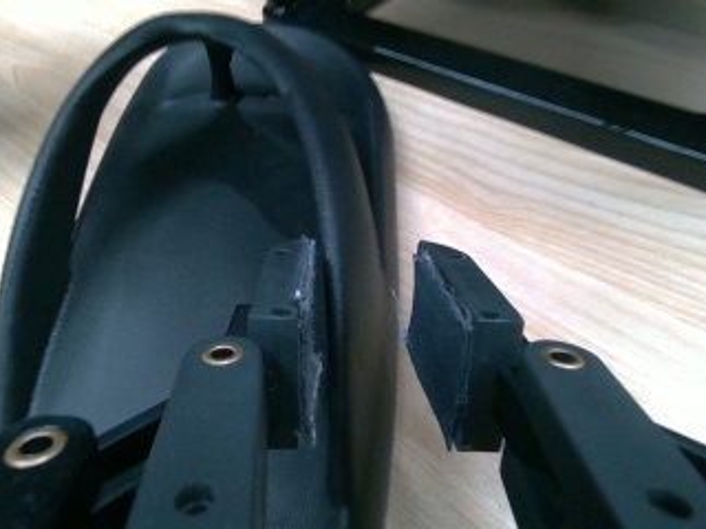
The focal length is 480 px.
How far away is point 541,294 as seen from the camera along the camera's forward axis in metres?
0.159

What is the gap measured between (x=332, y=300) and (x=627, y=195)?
144 mm

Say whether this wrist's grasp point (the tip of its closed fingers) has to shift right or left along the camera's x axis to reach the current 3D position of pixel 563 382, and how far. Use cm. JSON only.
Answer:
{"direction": "right", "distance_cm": 2.6}

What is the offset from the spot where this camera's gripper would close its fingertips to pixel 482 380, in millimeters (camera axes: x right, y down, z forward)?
(18, 11, -37)

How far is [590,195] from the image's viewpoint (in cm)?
18.6

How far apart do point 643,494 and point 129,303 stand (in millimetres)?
156

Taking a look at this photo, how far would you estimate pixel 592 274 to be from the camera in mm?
163

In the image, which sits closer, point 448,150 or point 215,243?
point 215,243

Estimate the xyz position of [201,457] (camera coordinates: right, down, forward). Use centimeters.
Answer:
(-1.7, 2.1, 5.1)

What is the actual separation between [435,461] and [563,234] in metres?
0.095

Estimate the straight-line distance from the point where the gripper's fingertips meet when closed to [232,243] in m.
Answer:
0.076

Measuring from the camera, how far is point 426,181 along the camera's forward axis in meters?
0.193

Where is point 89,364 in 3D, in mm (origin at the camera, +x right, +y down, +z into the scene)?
(-85, 32, 149)

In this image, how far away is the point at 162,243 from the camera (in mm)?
175

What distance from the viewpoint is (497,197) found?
0.611ft

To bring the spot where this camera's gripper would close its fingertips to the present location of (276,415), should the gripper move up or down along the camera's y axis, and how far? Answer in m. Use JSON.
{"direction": "down", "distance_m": 0.018}

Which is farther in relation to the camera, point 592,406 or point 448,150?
point 448,150

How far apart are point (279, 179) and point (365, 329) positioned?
10.0cm

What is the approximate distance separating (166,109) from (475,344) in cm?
19.3

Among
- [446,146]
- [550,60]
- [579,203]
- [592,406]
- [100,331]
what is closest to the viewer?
[592,406]

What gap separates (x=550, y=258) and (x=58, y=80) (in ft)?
0.847

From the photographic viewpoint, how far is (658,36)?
25.3 centimetres

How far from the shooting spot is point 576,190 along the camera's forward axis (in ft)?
0.614

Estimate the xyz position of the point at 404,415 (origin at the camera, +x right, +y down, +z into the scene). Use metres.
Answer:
(0.013, 0.039, 0.124)

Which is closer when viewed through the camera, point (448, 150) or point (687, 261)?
point (687, 261)

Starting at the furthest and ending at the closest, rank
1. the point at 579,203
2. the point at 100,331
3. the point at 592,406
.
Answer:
the point at 579,203 → the point at 100,331 → the point at 592,406

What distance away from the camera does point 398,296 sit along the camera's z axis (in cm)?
16.1
